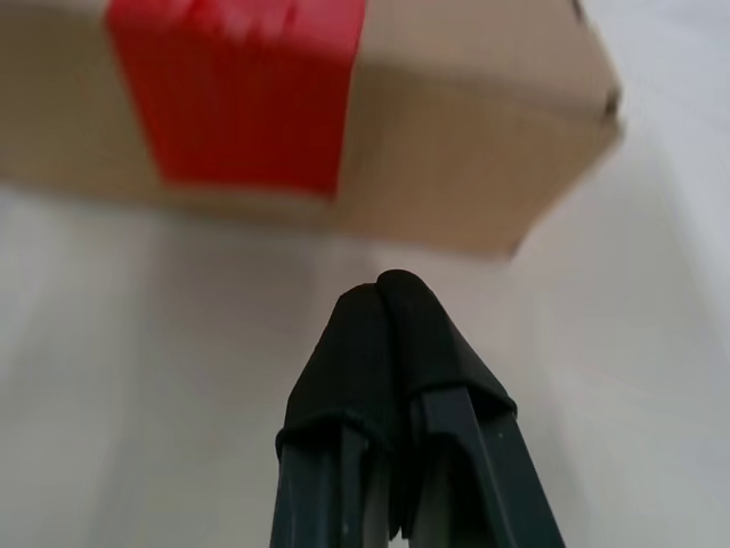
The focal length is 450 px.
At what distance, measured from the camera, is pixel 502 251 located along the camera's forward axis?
0.15m

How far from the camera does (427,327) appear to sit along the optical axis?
6.8 centimetres

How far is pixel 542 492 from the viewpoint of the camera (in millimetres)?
56

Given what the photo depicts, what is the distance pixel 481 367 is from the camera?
6.7 cm
